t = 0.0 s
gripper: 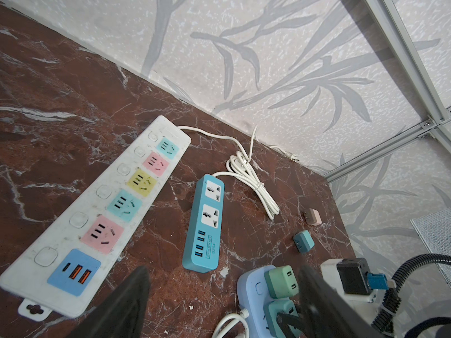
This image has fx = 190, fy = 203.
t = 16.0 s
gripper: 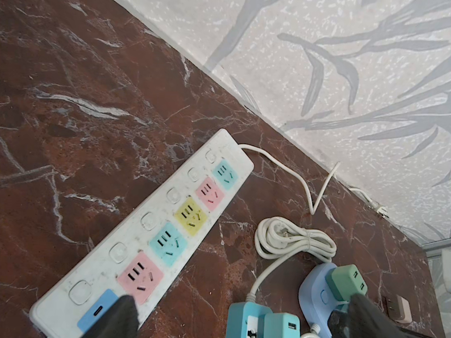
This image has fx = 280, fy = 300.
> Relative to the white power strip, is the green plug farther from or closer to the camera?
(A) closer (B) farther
(B)
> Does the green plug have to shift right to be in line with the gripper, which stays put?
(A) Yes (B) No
(B)
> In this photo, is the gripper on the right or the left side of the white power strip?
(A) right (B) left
(A)
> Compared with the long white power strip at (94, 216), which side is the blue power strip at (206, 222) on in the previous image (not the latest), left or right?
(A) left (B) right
(B)
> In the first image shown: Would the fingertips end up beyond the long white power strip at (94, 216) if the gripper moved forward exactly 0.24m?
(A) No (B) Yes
(B)
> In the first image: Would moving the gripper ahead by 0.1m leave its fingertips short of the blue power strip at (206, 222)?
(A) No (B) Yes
(B)
